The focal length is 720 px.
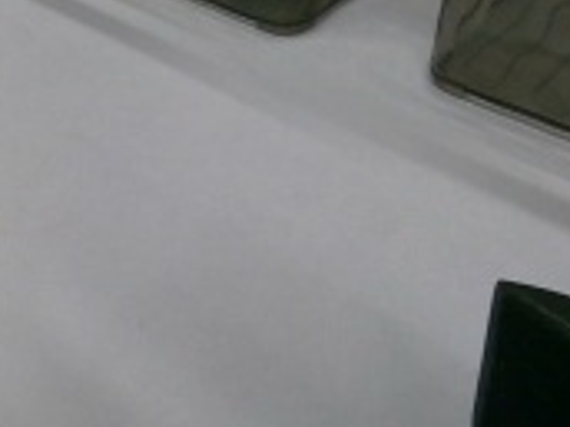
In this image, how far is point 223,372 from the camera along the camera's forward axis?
0.480 feet

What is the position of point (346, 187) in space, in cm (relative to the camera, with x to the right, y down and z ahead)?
(1.4, -0.6, 18.5)

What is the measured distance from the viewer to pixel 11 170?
18.7 centimetres

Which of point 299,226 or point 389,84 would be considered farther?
point 389,84

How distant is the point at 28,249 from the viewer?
167 millimetres

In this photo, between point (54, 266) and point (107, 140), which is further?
point (107, 140)

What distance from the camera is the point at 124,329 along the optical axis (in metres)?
0.152

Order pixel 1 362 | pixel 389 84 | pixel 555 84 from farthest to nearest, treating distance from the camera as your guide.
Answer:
1. pixel 389 84
2. pixel 555 84
3. pixel 1 362

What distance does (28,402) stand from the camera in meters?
0.138

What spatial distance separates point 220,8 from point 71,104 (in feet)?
0.213

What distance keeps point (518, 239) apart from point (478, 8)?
6.1cm

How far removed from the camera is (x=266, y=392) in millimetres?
143

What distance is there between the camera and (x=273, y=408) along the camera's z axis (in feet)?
0.462

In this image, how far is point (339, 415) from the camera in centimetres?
14.1

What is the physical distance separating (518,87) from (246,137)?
70 millimetres

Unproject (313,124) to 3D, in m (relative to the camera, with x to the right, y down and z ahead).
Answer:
(0.006, -0.024, 0.202)

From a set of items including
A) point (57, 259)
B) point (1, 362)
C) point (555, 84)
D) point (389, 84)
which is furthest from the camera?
point (389, 84)

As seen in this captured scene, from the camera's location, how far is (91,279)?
16.2cm

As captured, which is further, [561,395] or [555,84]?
[555,84]

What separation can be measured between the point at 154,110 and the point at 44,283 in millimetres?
67

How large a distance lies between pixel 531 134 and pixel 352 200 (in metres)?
0.053

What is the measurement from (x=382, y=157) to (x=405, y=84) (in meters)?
0.032

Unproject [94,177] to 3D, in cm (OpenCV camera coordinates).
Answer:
(-5.0, -1.0, 18.5)
